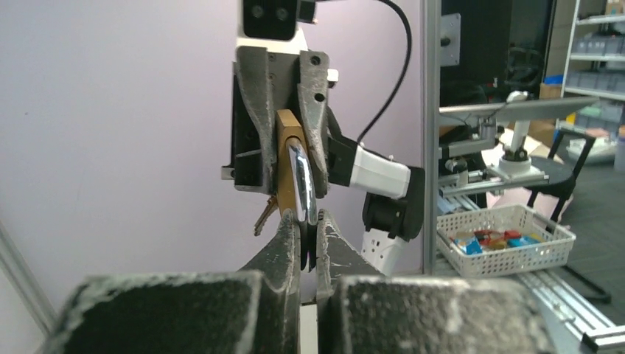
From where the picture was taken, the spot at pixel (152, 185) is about 72.2 centimetres away.
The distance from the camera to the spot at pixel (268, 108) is 18.0 centimetres.
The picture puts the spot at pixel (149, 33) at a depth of 60.5 centimetres.
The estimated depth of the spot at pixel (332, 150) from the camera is 32.9 centimetres.
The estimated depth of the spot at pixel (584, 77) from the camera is 330.1 centimetres.
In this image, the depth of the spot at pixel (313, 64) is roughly 20.8 centimetres.
